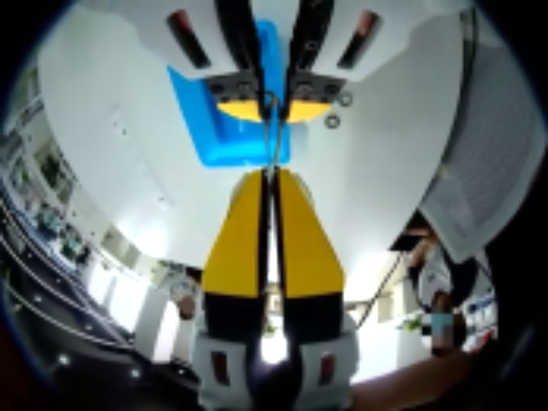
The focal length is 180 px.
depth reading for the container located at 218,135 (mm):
248
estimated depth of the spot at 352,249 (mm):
439
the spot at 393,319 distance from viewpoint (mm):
2542
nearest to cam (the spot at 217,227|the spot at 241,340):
spot at 241,340
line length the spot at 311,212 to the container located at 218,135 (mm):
233
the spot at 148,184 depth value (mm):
370
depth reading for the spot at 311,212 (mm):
61
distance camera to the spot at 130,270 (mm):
2107
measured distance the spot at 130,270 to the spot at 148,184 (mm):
2898
